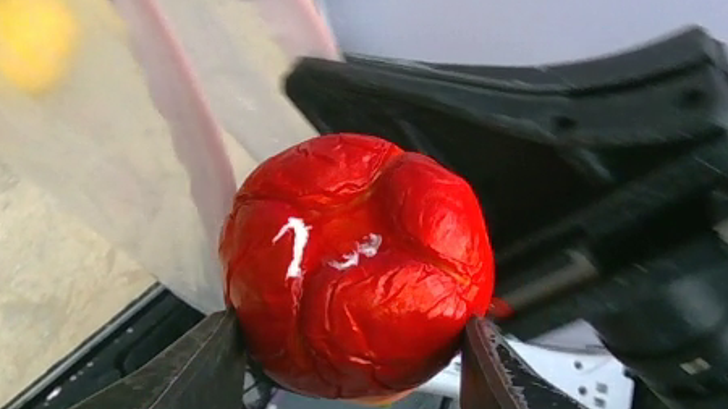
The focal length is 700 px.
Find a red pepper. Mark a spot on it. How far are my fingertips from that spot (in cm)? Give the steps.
Where the fingertips would meet: at (353, 325), depth ~ 14.8 cm
Red pepper: at (356, 251), depth ~ 13.5 cm
Ahead = object depth - fingertip depth = 13.5 - 14.8 = -1.3 cm
Right of the fingertips ~ 0.1 cm
Down from the fingertips ~ -1.6 cm
Straight-line distance = sqrt(ahead**2 + right**2 + down**2) = sqrt((-1.3)**2 + 0.1**2 + (-1.6)**2) = 2.1 cm
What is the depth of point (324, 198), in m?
0.141
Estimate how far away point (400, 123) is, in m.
0.204
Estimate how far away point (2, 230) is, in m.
0.418
